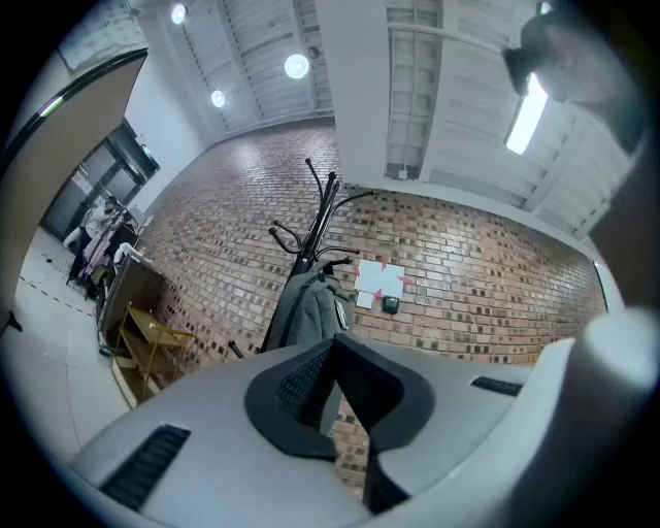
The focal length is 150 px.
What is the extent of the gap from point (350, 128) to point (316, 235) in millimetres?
1124

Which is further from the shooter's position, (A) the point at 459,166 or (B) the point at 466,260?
(A) the point at 459,166

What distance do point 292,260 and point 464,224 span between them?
1.430 meters

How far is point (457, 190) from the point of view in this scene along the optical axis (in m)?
1.235

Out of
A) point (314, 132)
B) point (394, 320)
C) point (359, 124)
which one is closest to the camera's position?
point (394, 320)

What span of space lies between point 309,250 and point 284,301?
0.209m

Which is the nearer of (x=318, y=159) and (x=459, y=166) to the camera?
(x=459, y=166)

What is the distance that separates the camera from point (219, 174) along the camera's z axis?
2164 mm

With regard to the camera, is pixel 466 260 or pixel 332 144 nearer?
pixel 466 260

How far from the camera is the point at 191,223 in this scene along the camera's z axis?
159.4cm

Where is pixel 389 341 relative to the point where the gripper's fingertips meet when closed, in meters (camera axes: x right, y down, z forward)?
(0.307, 0.383, 0.660)

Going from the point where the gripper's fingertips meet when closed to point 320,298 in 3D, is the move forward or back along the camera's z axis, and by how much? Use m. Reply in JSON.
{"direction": "forward", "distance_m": 0.160}

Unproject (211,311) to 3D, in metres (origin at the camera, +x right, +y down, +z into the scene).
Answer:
(-0.919, 0.381, 0.991)

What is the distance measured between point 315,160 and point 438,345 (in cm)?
225.4

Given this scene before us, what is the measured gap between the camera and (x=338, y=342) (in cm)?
9.5

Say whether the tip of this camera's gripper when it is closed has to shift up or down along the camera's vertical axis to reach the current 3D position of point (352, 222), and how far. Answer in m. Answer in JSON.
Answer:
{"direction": "up", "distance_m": 0.373}

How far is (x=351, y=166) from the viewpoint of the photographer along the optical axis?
50.97 inches

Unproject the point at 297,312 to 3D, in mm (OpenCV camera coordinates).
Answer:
(-56, 83, 246)

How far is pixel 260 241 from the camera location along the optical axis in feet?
4.061

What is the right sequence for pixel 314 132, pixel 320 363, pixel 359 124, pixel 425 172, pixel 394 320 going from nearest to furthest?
pixel 320 363
pixel 394 320
pixel 359 124
pixel 425 172
pixel 314 132

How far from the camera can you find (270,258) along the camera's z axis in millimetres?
1142

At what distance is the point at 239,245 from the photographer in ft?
4.108

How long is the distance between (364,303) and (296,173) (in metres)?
1.643

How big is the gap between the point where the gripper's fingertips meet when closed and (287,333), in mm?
150

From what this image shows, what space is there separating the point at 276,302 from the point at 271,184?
1.415 metres

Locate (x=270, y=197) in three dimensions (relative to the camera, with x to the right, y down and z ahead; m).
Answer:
(-0.647, -0.691, 1.517)

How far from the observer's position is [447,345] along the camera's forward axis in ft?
2.286
